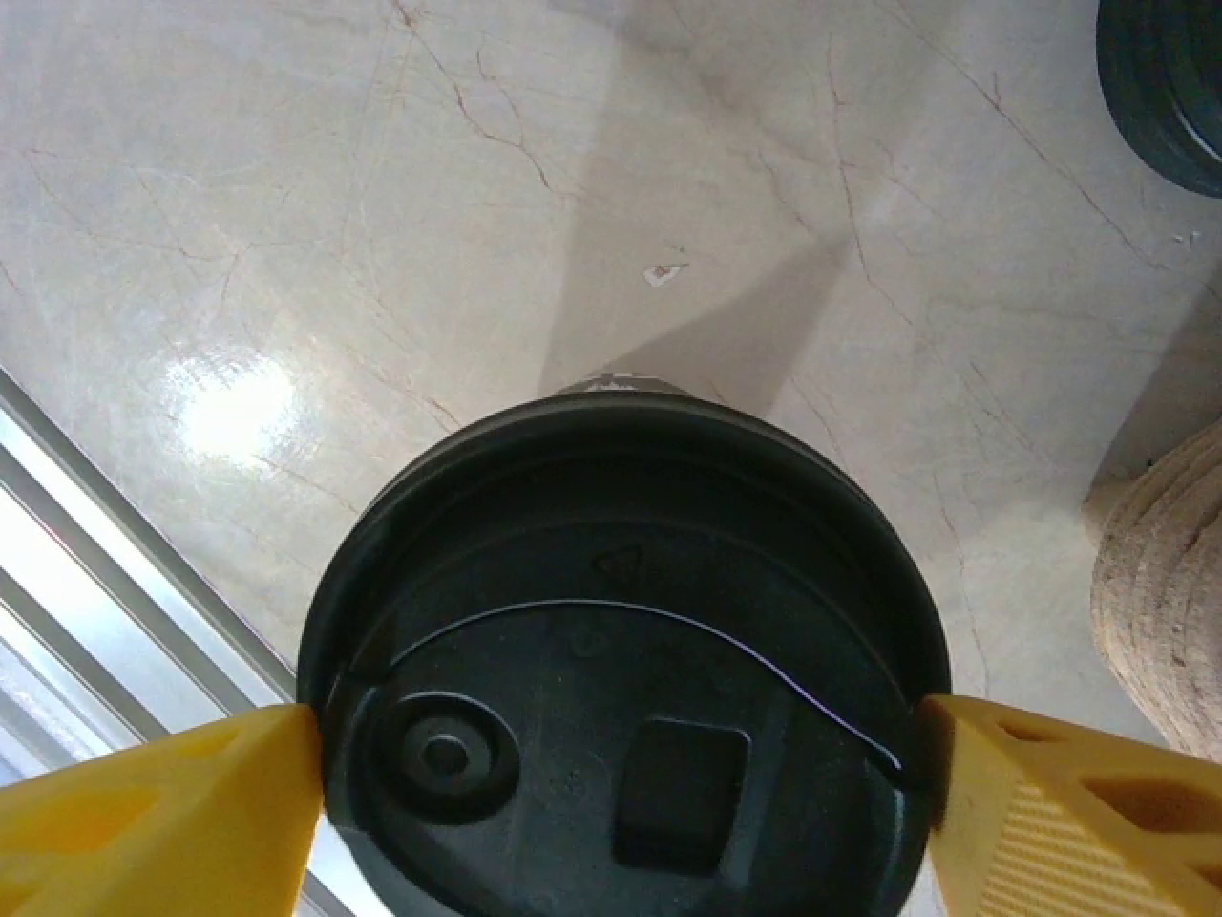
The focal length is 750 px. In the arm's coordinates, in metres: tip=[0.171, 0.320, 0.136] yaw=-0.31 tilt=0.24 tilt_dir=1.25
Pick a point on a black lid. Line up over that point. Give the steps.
Black lid: pixel (621, 648)
Spot straight below the gripper: (614, 744)
Offset right in the image ≈ 0.001 m
Offset up in the image ≈ 0.016 m
Image right, in the arm's axes = (cos(yaw), sin(yaw)) = (cos(-0.31), sin(-0.31)) = (0.952, -0.305)
Image up, in the arm's axes = (-sin(yaw), cos(yaw)) = (0.305, 0.952)
Move = offset right × image right + offset up × image up = 0.001 × (0.952, -0.305) + 0.016 × (0.305, 0.952) = (0.006, 0.015) m
Target = tip + move = (0.171, 0.320) + (0.006, 0.015) = (0.177, 0.335) m
Length of the move = √(0.006² + 0.015²) = 0.016 m
Lined up to begin with (within 0.02 m)? 0.016 < 0.02, so yes
